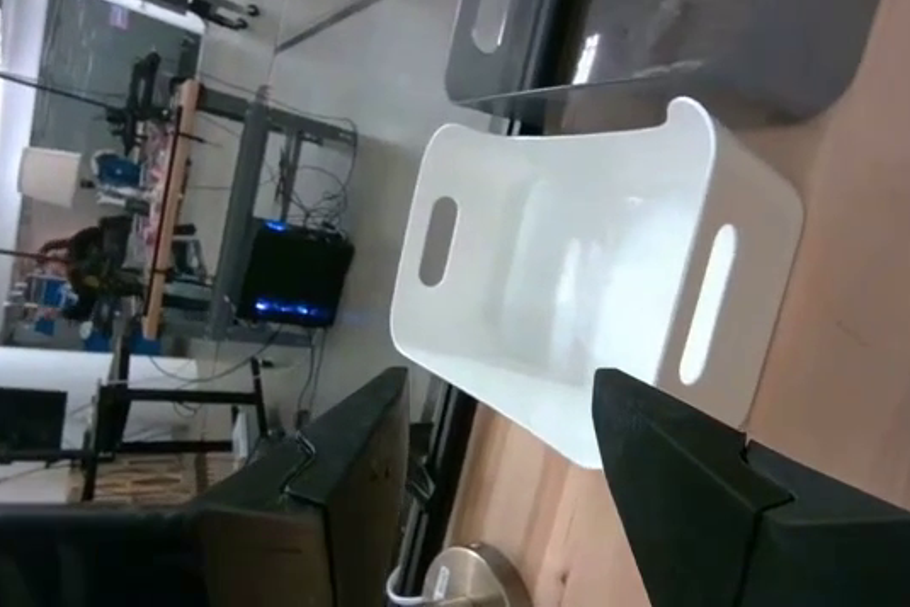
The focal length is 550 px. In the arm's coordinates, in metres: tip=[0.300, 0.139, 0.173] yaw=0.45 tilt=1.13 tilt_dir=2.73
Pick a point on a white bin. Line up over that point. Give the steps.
White bin: at (597, 215)
Going straight down, the gripper lands at: (863, 464)
Offset right in the picture ≈ -0.091 m
Offset up in the picture ≈ 0.148 m
Picture right, in the arm's axes = (cos(yaw), sin(yaw)) = (cos(0.45), sin(0.45)) = (0.900, 0.435)
Picture up, in the arm's axes = (-sin(yaw), cos(yaw)) = (-0.435, 0.900)
Move = offset right × picture right + offset up × picture up = -0.091 × (0.900, 0.435) + 0.148 × (-0.435, 0.900) = (-0.146, 0.094) m
Target = tip + move = (0.300, 0.139) + (-0.146, 0.094) = (0.154, 0.233) m
Length of the move = √((-0.146)² + 0.094²) = 0.174 m
Already lined up (within 0.02 m)? 0.174 ≥ 0.02, so no
